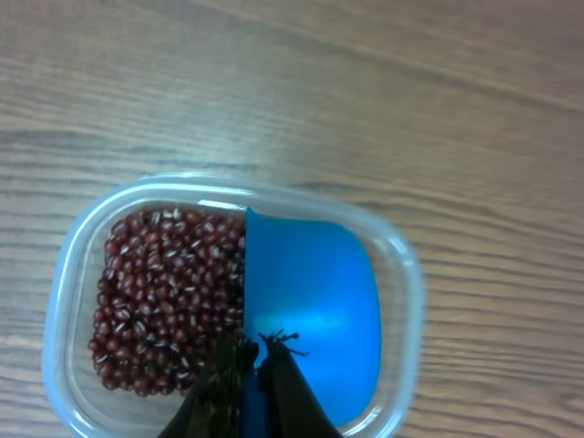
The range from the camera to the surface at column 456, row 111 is 10.8 in.
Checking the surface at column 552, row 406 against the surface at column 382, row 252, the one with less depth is the surface at column 382, row 252.
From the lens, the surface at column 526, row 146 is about 11.3 in away.
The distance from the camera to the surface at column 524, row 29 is 11.4 in.
